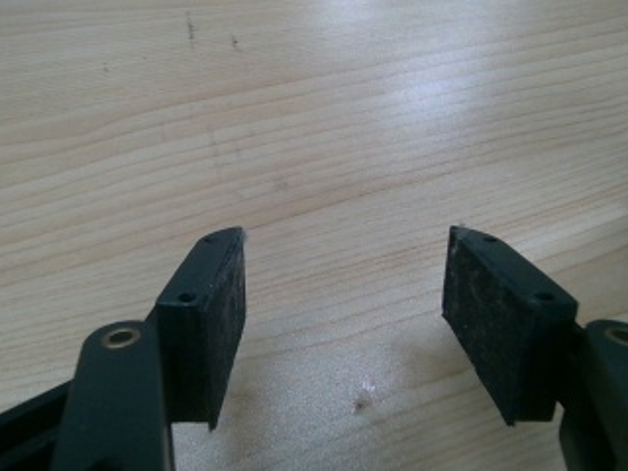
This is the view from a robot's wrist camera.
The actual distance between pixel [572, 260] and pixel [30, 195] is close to 190 mm.
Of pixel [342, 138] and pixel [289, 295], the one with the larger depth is pixel [342, 138].
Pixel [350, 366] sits 118 mm from the camera.
